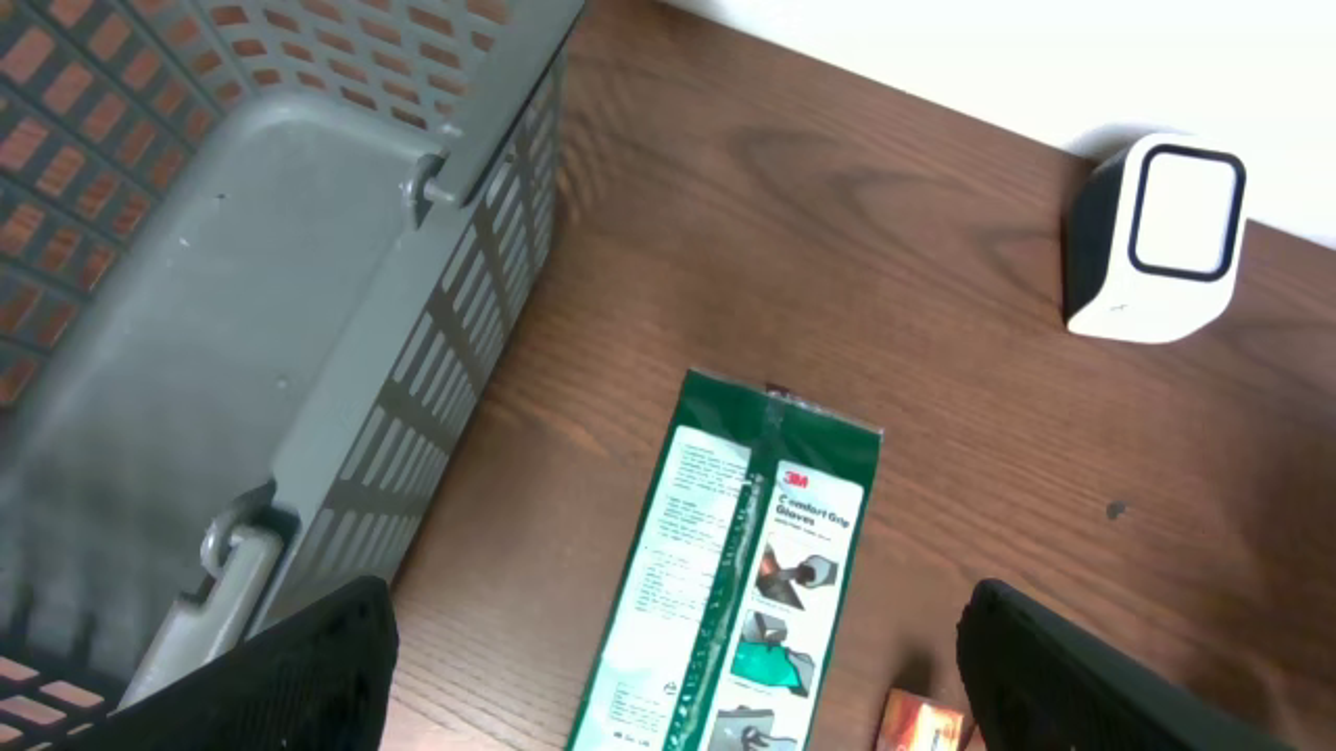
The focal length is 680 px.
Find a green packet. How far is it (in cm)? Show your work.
Pixel: (712, 664)
Edge pixels: (629, 557), (836, 623)
Apparent size = √((836 - 629)² + (623 - 557)²) = 217 px
True size ≈ 13.4 cm
Distance from the camera = focal length · true size / apparent size = 680 · 13.4 / 217 = 42.0 cm
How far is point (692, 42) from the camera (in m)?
0.529
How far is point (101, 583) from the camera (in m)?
0.376
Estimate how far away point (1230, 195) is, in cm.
44.0
